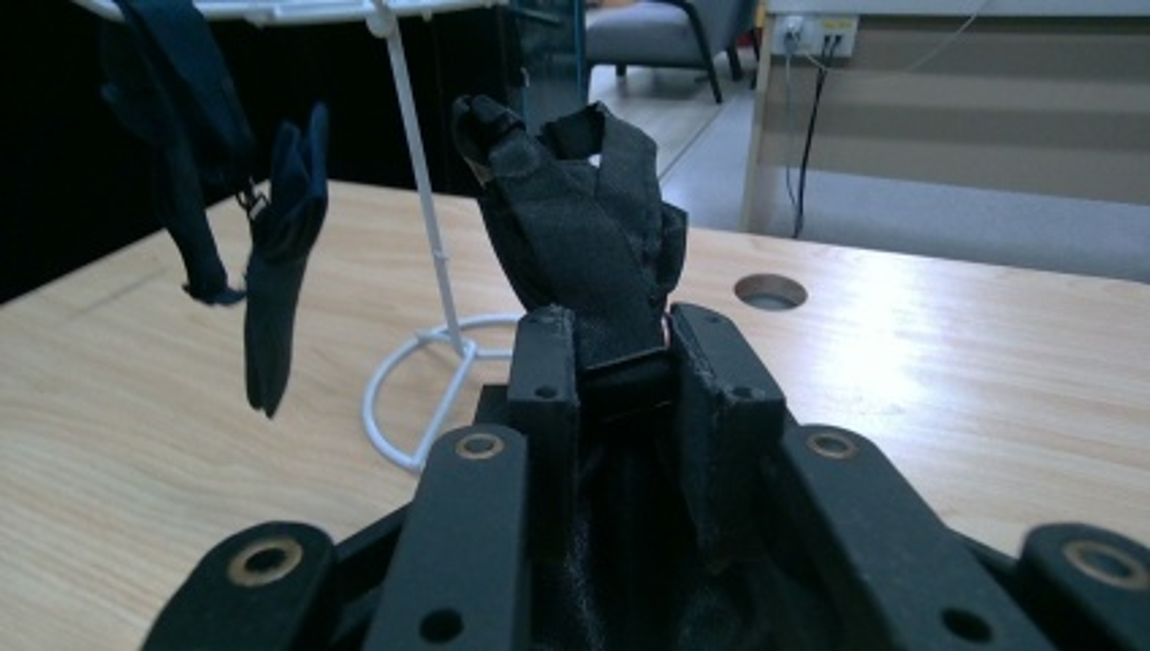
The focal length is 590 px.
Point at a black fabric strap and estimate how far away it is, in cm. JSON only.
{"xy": [576, 226], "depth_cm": 11.6}
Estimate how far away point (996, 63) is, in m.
1.14
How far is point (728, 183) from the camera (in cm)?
213.4
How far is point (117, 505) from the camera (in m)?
0.29
